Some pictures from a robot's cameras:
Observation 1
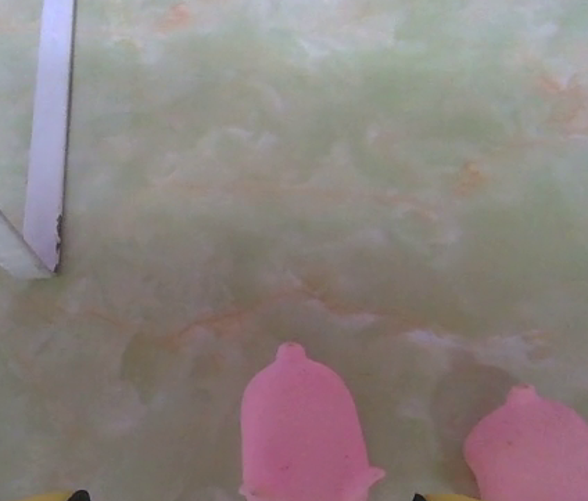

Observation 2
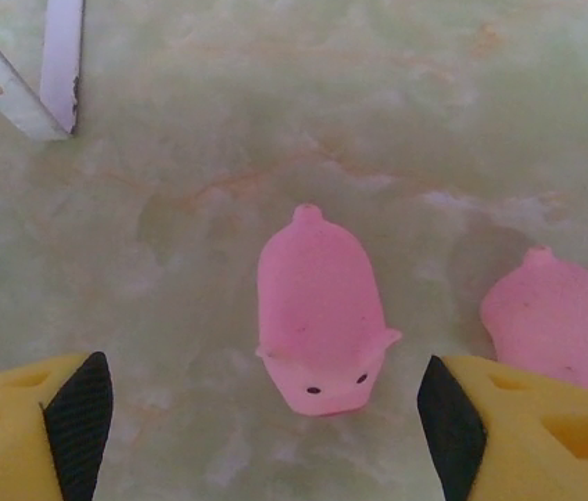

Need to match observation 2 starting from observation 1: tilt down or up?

down

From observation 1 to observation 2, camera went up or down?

down

